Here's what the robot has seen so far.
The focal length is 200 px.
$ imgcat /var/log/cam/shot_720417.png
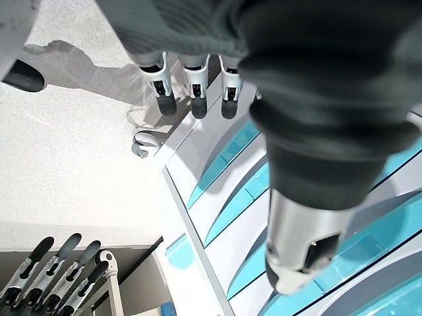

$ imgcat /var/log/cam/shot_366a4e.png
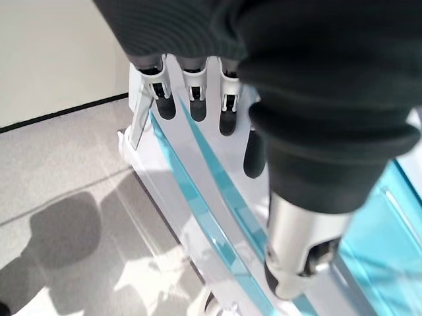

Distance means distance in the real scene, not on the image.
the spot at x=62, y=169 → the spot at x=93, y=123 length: 16.7 cm.
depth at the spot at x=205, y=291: 65.3 cm.
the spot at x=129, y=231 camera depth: 60.8 cm.
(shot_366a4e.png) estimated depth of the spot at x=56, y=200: 55.9 cm.
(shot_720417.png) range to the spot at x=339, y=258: 29.3 cm.
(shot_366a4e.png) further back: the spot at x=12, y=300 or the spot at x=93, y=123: The spot at x=93, y=123.
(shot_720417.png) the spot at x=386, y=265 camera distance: 26.1 cm.
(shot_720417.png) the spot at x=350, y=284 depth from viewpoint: 27.8 cm.
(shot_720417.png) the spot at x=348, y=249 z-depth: 28.9 cm.
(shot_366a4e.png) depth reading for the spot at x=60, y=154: 58.7 cm.
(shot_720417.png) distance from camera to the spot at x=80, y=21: 53.3 cm.
